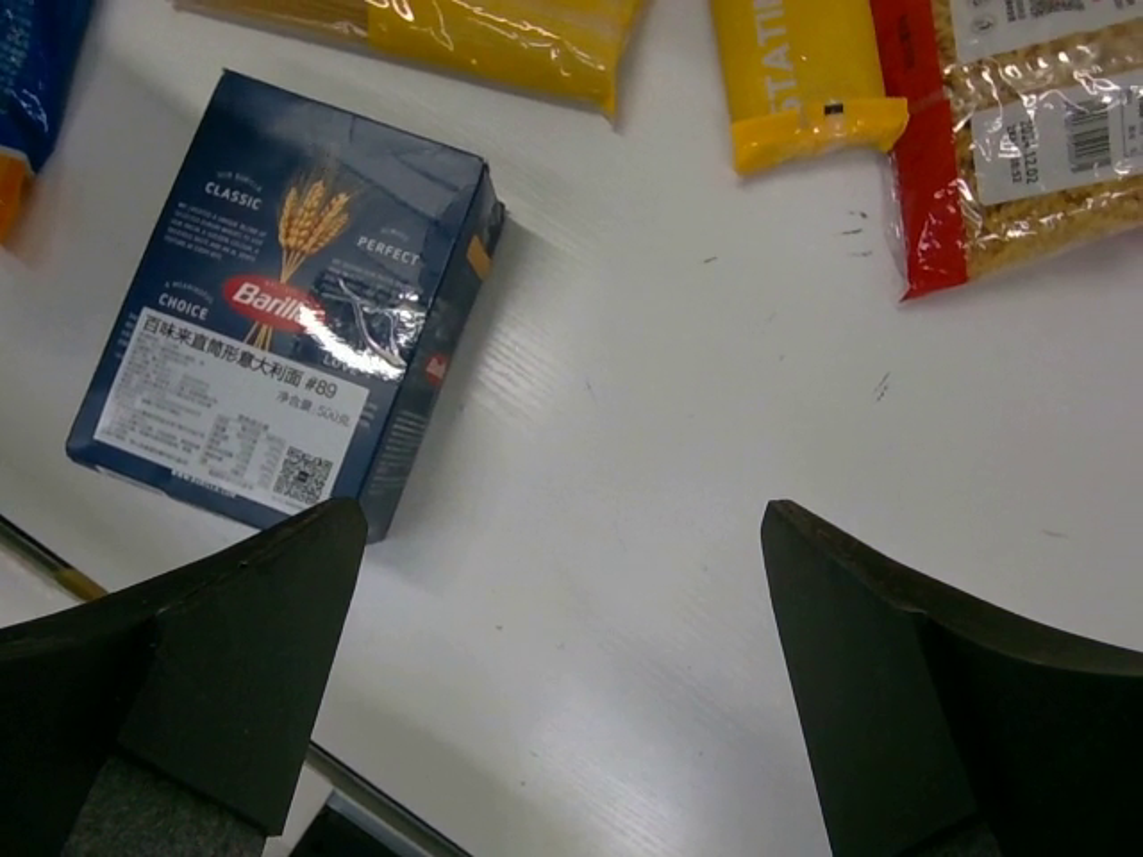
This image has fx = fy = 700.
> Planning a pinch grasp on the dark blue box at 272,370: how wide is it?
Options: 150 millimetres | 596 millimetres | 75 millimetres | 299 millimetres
150 millimetres
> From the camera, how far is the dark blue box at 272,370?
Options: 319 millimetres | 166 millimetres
319 millimetres
